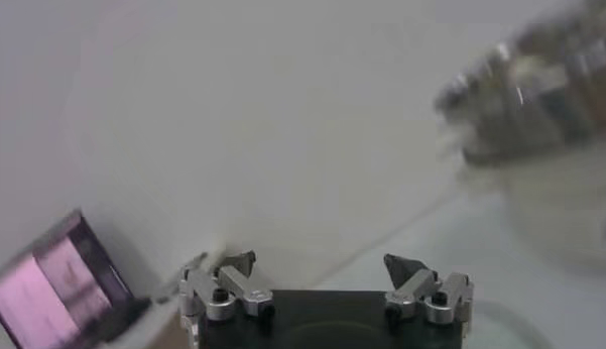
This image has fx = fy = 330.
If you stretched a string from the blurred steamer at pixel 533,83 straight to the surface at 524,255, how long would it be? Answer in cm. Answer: About 25.1 centimetres
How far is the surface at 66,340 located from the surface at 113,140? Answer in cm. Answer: About 48.6 centimetres
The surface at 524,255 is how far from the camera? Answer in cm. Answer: About 41.5 centimetres
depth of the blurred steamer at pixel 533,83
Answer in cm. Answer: About 26.6 centimetres
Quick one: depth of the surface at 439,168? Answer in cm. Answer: About 67.7 centimetres
